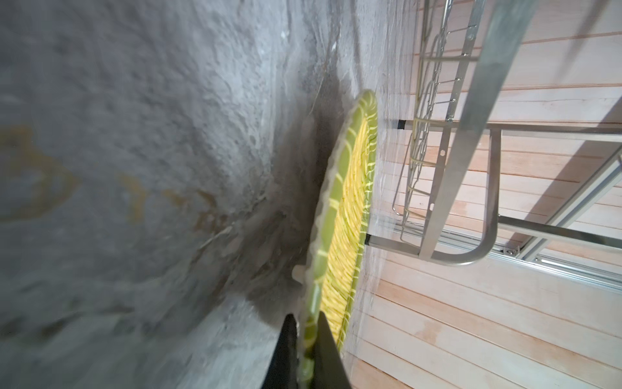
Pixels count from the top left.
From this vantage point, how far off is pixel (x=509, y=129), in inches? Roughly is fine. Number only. 13
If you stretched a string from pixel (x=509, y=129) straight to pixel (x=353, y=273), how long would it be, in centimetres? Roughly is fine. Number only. 33
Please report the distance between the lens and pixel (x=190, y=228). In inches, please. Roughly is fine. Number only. 3
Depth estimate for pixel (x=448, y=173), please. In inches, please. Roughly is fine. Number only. 6
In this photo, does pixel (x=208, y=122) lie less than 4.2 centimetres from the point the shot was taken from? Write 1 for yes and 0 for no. 0
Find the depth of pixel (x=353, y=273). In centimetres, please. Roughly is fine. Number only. 22
